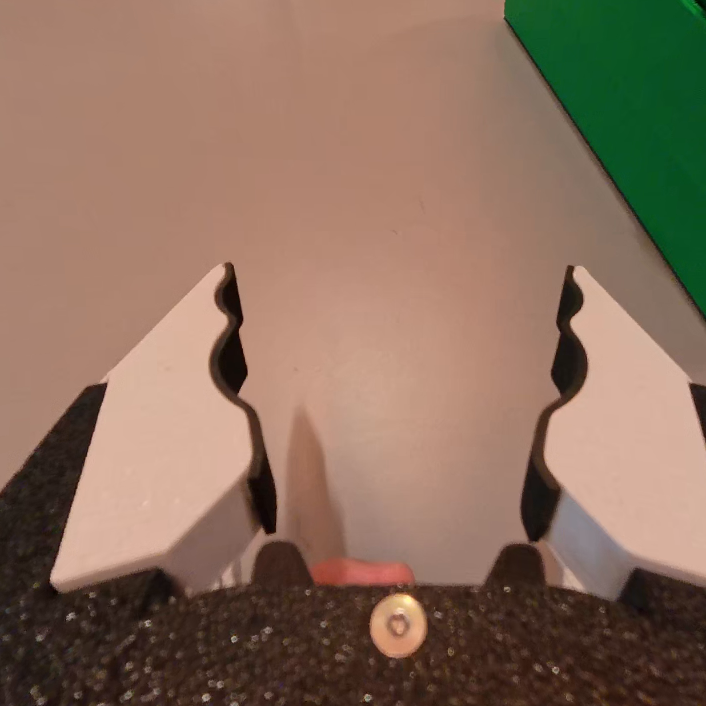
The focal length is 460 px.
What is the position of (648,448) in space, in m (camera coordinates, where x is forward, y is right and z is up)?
(0.072, 0.049, -0.015)

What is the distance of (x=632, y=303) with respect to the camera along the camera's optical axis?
21.7 centimetres

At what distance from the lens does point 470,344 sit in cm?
22.0

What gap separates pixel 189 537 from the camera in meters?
0.068

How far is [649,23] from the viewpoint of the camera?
171 millimetres

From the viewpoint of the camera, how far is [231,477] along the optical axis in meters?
0.075

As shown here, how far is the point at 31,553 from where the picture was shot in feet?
0.224

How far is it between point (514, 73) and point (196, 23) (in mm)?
236

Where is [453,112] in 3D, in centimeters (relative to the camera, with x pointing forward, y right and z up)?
(27.6, 6.6, 15.6)

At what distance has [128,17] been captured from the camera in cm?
34.1

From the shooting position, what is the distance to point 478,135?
267mm

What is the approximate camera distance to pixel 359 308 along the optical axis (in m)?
0.235

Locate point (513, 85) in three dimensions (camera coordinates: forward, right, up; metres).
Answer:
(0.279, 0.109, 0.179)

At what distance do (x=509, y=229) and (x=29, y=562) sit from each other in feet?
0.776
